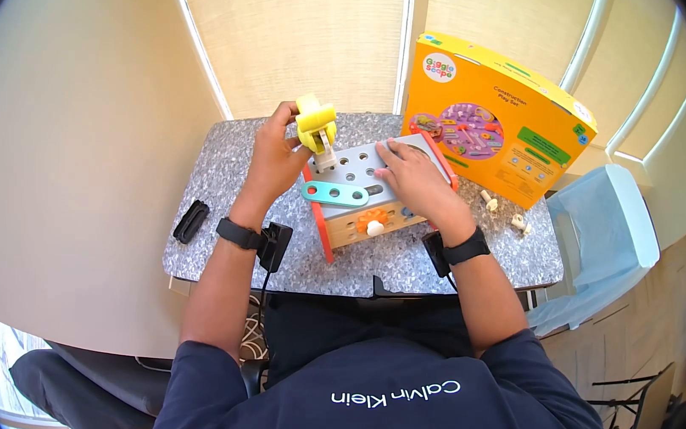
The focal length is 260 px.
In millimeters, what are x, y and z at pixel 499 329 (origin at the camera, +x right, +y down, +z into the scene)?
(216, 157, 284)

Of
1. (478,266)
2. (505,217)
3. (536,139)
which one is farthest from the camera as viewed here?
(505,217)

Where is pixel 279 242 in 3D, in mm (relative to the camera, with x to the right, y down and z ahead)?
(-88, 39, 351)

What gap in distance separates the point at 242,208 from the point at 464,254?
290 mm

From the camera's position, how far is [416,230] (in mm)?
534

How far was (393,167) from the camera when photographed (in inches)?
15.00

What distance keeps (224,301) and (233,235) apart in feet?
0.288

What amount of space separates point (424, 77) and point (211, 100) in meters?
0.909

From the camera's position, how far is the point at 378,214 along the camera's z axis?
40.2cm

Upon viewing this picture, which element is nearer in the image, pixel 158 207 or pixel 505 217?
pixel 505 217

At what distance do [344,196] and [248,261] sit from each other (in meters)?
0.168

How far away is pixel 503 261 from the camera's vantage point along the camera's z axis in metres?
0.491

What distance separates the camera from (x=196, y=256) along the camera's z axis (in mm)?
507

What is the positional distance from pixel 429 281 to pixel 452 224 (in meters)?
0.215

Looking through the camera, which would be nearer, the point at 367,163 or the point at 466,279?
the point at 466,279

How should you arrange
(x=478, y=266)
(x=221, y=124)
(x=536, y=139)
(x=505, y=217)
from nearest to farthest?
(x=478, y=266) → (x=536, y=139) → (x=505, y=217) → (x=221, y=124)

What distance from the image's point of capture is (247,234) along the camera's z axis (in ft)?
1.015

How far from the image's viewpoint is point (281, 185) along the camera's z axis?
0.323 metres

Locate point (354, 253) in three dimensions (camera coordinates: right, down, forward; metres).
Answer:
(0.024, 0.076, 0.511)

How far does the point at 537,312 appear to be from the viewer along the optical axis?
0.868 metres

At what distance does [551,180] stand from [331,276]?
0.524 metres

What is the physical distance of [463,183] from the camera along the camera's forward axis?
0.583 m
